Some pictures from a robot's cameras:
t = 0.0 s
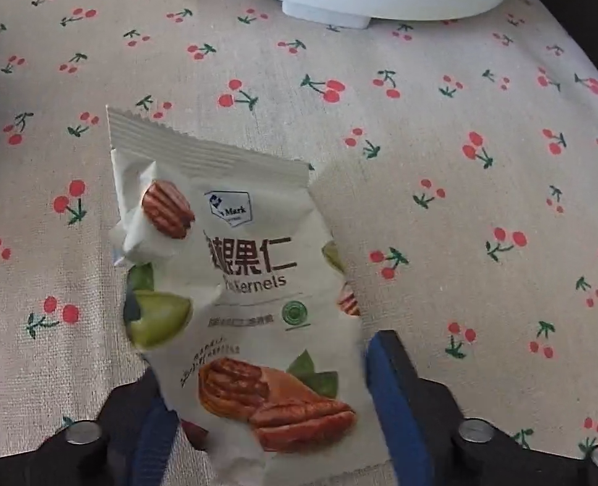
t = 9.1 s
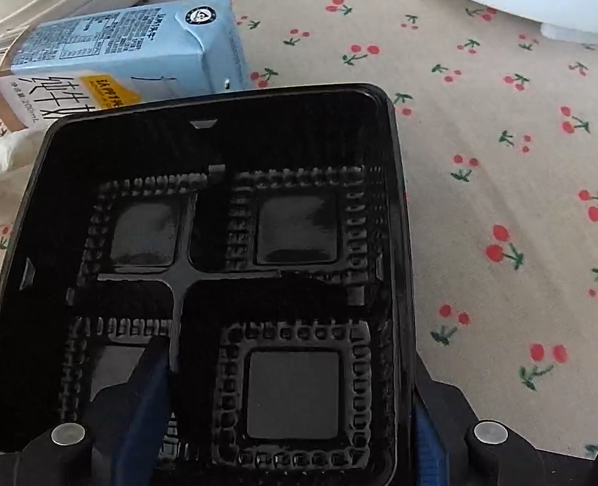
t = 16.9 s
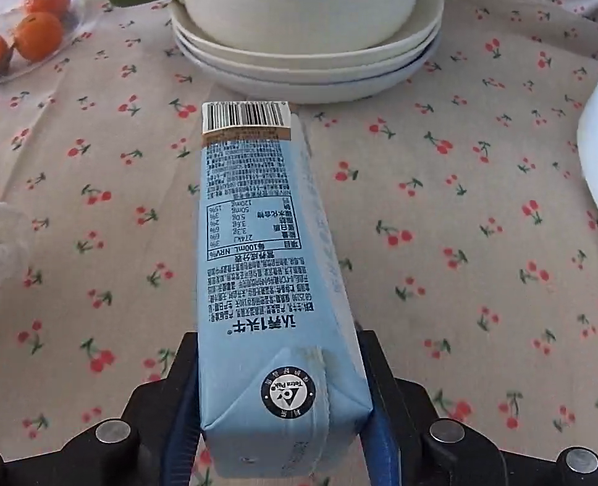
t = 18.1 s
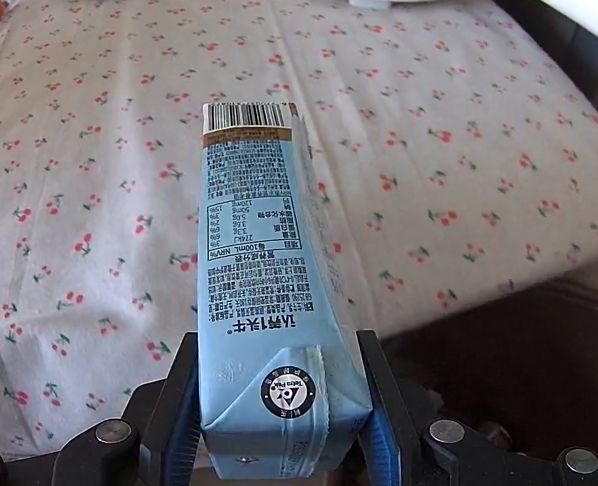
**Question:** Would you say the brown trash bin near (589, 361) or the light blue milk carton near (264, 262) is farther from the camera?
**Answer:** My answer is the brown trash bin.

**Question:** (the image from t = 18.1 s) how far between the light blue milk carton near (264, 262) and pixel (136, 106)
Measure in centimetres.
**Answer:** roughly 26.1 cm

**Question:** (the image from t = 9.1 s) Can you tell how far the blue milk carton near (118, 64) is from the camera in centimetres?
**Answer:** It's roughly 14.0 cm from the lens.

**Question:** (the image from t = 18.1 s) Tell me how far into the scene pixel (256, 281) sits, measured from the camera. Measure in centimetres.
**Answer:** Around 10.9 cm.

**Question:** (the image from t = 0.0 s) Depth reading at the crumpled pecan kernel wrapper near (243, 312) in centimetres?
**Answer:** The crumpled pecan kernel wrapper near (243, 312) sits about 9.7 cm away.

